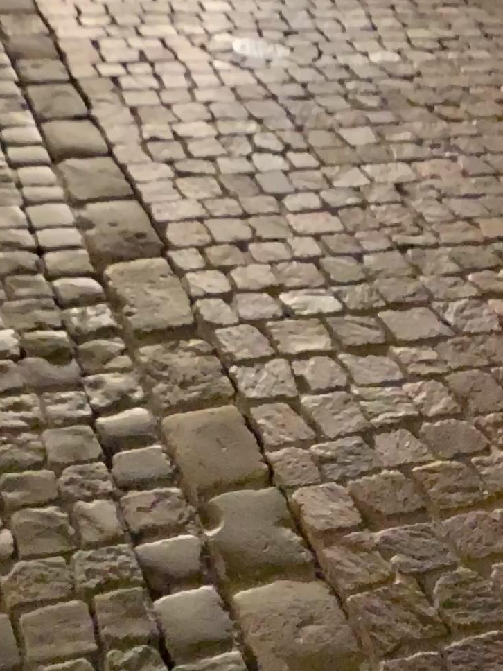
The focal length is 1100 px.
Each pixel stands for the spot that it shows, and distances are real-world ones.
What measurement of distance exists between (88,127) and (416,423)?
4.29ft

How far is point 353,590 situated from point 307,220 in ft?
3.52

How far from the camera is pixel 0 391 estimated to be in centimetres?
191

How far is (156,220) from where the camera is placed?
2456 millimetres

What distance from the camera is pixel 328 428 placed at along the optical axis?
193cm

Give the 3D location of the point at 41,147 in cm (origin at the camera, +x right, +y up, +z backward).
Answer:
(-52, 46, -269)

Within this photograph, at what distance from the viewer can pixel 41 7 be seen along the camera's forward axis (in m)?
3.50

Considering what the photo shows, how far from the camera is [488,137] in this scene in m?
2.99

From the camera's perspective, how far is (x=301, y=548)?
5.58ft

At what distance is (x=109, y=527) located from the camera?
66.8 inches

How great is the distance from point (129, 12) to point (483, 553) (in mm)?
2397

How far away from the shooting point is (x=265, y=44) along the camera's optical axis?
341 cm

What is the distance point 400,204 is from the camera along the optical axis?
8.56 ft

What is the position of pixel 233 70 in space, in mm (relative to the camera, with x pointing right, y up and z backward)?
(-51, 785, -3216)

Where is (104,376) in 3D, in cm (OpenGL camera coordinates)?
(-26, -7, -199)
